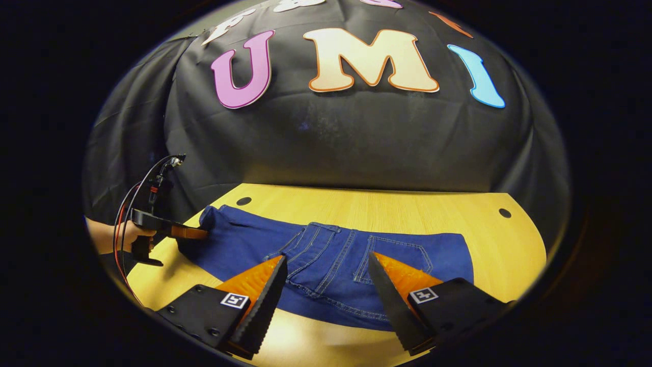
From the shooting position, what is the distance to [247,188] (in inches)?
24.00

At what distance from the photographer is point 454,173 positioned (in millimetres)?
390

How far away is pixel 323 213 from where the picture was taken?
0.429m

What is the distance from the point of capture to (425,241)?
10.04 inches

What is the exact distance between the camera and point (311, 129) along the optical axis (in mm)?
447

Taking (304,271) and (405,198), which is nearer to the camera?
(304,271)

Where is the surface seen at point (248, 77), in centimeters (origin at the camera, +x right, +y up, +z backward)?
(-25.7, 40.9, -36.6)

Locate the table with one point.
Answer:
(499, 244)

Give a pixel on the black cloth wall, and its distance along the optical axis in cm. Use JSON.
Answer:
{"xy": [357, 142], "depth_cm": 43.7}

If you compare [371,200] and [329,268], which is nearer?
[329,268]

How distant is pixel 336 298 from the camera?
0.577 ft

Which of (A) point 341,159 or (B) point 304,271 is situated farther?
(A) point 341,159

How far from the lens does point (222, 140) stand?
51.8cm

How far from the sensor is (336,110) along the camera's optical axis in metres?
0.399

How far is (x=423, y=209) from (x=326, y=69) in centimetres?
51.2

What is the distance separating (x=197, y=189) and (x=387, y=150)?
0.952 metres

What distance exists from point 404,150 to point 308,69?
1.251ft

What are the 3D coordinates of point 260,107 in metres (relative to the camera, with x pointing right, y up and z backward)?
(-0.211, 0.289, -0.429)

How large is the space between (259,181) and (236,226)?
28.4 centimetres
